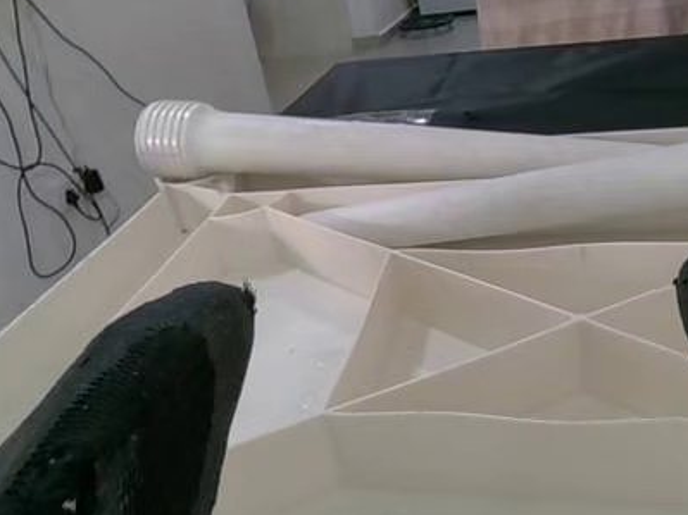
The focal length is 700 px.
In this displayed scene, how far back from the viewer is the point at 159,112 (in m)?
0.427

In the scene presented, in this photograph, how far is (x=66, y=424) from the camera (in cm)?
6.7

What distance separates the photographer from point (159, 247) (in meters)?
0.402

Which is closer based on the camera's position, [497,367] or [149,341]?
[149,341]

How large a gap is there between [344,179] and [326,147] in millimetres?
21

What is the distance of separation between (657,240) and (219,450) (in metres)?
0.260

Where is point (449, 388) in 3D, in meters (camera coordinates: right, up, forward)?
(0.036, -0.044, 0.238)

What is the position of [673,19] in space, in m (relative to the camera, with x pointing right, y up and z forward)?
(0.569, 0.409, 1.154)

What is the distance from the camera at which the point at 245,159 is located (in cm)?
40.6

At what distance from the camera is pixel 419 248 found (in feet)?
1.031

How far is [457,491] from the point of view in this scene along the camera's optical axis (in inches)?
8.55

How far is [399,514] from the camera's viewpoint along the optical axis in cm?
21.8

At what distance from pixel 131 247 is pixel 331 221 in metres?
0.112

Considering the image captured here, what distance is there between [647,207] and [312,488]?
18.1 cm

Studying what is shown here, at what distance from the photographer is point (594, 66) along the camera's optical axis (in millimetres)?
592

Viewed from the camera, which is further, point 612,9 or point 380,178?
point 612,9

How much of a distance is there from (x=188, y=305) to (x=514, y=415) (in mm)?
175

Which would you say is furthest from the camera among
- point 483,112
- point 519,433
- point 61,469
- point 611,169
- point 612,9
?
point 612,9

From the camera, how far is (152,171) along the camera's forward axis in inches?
16.96

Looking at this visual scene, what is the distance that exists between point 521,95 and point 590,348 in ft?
1.182

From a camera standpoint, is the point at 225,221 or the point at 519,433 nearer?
the point at 519,433

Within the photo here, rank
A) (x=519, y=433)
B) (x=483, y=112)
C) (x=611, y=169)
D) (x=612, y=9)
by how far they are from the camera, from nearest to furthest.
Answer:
1. (x=519, y=433)
2. (x=611, y=169)
3. (x=483, y=112)
4. (x=612, y=9)

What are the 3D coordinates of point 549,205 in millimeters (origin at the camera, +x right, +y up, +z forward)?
(92, 23, 310)
